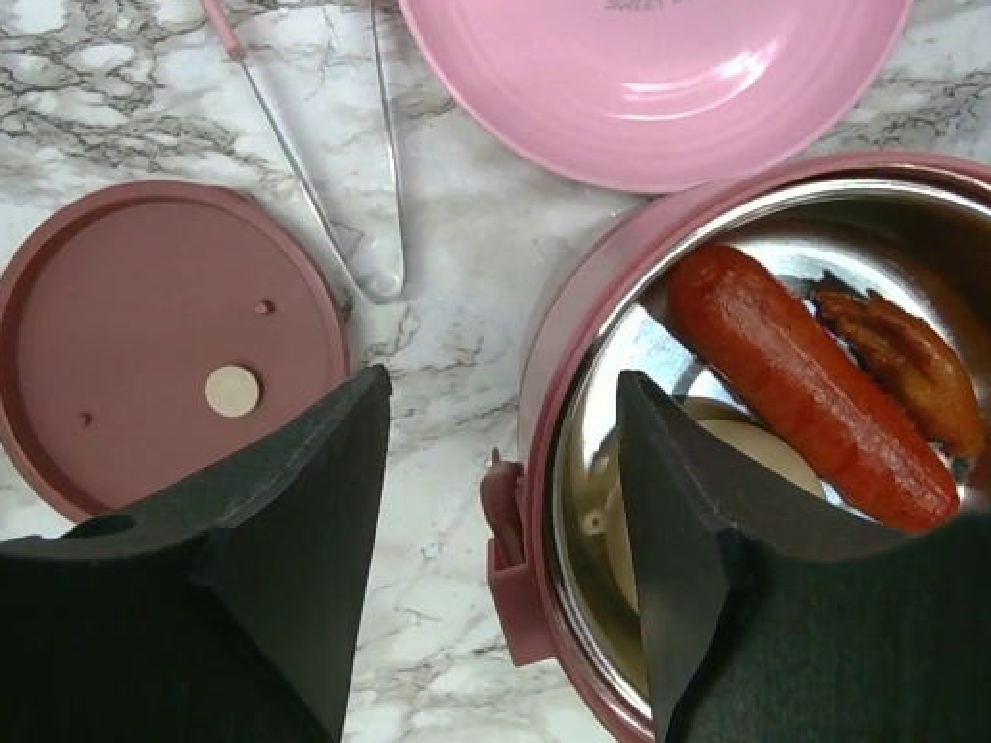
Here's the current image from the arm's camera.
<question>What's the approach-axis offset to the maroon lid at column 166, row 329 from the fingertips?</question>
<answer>About 10.0 cm, forward only.</answer>
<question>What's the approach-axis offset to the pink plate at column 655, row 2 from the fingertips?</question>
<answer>About 19.8 cm, forward only.</answer>
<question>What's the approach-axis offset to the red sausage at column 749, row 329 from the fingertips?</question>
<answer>About 2.7 cm, forward only.</answer>
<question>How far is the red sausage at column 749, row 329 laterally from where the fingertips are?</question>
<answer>From here, 5.8 cm right.</answer>
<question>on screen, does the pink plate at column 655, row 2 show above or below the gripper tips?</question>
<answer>In the camera image, the pink plate at column 655, row 2 is above the gripper tips.</answer>
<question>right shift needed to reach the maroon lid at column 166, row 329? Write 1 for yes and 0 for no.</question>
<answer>0</answer>
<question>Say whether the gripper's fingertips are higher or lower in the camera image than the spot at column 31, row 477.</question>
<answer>The gripper's fingertips are higher in the camera image.</answer>
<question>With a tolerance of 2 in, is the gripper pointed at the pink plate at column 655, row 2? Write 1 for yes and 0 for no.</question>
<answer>0</answer>
